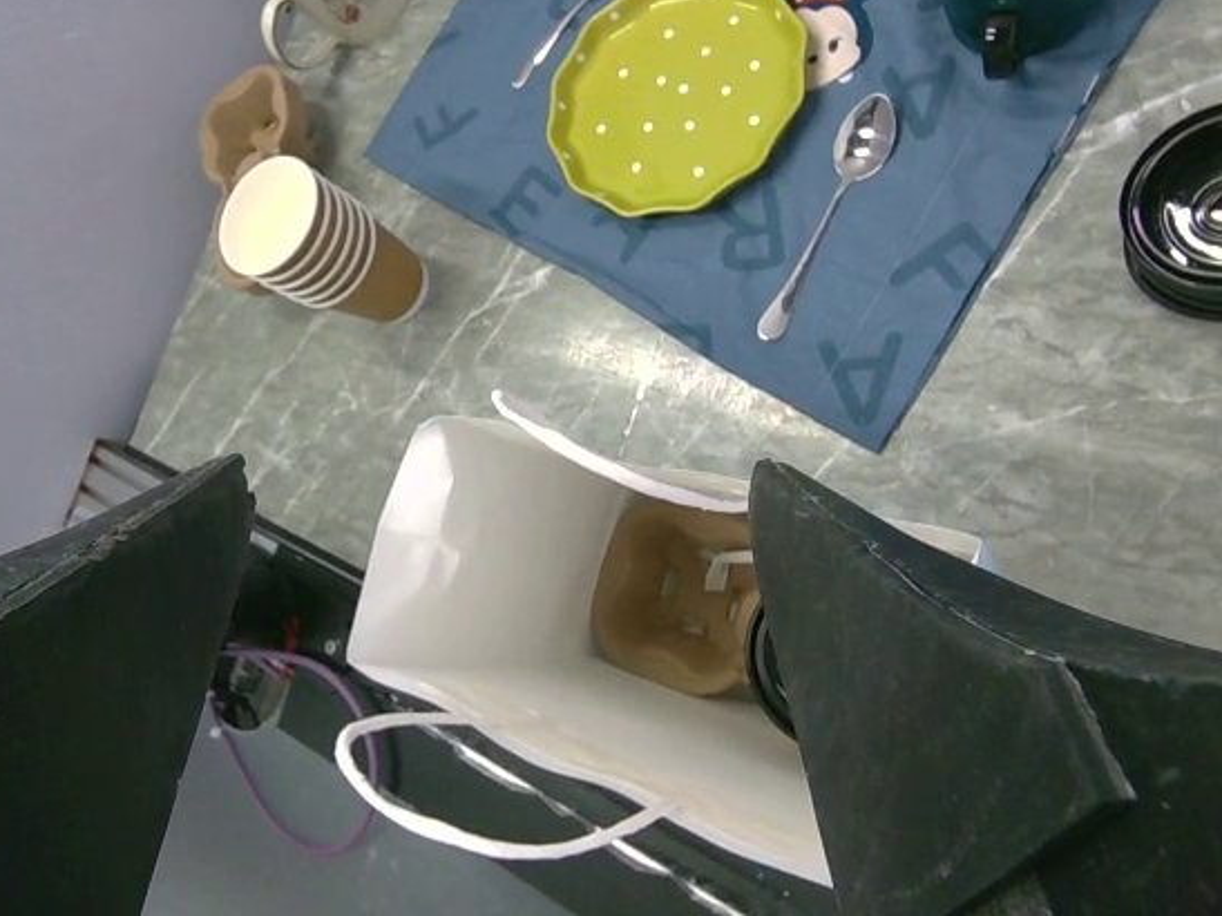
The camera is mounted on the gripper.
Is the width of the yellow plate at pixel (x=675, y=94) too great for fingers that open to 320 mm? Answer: No.
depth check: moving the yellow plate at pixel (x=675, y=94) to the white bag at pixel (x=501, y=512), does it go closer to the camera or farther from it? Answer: Closer.
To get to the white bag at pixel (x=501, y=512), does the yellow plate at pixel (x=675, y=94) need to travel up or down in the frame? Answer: Down.
